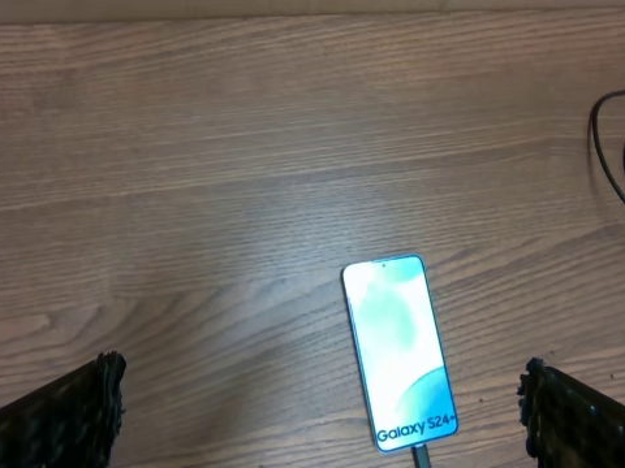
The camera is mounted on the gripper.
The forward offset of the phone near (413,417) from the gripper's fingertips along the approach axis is 180 millimetres.
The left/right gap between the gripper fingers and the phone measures 73 millimetres right.
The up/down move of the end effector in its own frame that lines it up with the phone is 222 millimetres down.
